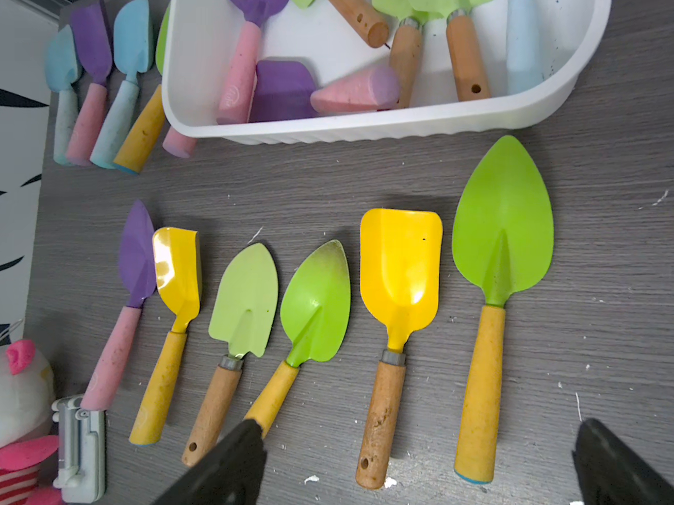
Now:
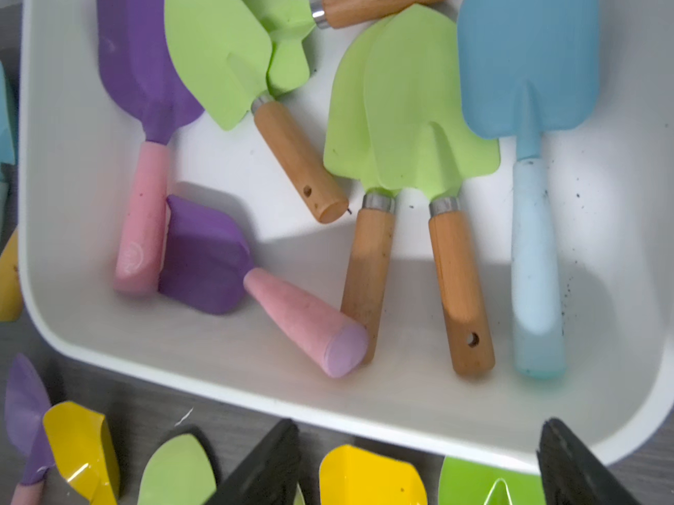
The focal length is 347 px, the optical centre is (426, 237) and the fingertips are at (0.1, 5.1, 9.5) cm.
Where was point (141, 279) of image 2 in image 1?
[236, 112]
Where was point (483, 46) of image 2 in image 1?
out of view
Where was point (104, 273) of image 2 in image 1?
[211, 112]
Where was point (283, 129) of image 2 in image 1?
out of view
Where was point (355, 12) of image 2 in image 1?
out of view
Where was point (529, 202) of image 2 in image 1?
out of view
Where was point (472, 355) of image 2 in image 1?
[475, 95]
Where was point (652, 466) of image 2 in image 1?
[622, 192]
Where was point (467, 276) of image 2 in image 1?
[472, 53]
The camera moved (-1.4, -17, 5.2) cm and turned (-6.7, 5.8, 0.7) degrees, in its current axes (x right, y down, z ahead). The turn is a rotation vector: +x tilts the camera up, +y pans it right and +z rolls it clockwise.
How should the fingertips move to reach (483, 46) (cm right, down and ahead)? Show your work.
In image 1: out of view, so can't triangulate
Depth by eye ≈ 17.8 cm
Right of the camera ≈ 2.9 cm
Down from the camera ≈ -9.2 cm
Offset = (right, down, depth) - fingertips = (2.9, -9.2, 17.8) - (0.1, 5.1, 9.5) = (2.8, -14.3, 8.3) cm
Between the fingers? no
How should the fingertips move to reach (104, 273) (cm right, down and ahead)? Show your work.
In image 1: (211, 112)
Lens distortion: small
Corrected for the turn = (211, 112) rotated by (6.7, -5.8, -0.7) degrees = (143, 55)
Shift in y = 55 - 273 = -218 px
Pixels from centre = 55 - 237 = -182 px
Depth = (focal length * move down - pixels from centre * move ahead) / shift = (347 * (-17) - (-182) * 5.2) / (-218) = (-5899 - (-946.4)) / (-218) = -4952.6 / (-218) = 22.7 cm
Right of the camera ≈ -21.1 cm
Down from the camera ≈ 2.2 cm
Offset = (right, down, depth) - fingertips = (-21.1, 2.2, 22.7) - (0.1, 5.1, 9.5) = (-21.2, -2.9, 13.2) cm
Between the fingers? no
